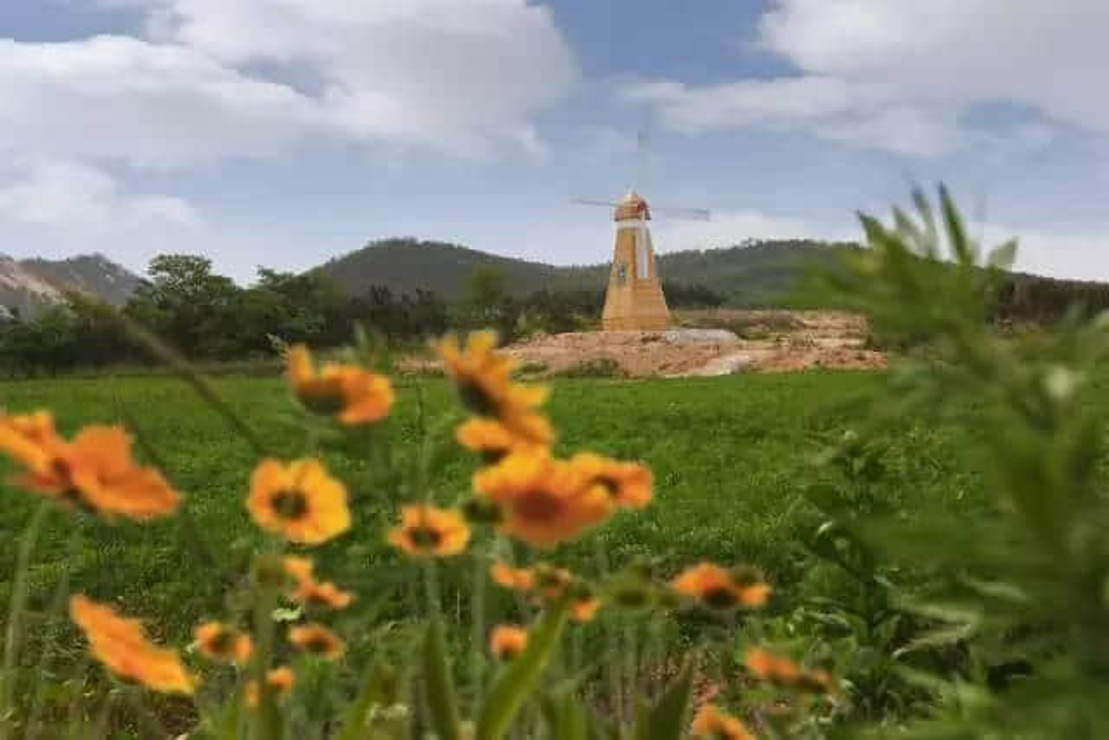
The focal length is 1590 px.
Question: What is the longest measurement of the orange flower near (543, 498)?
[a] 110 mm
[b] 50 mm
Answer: b

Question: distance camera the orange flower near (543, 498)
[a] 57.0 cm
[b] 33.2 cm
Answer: a

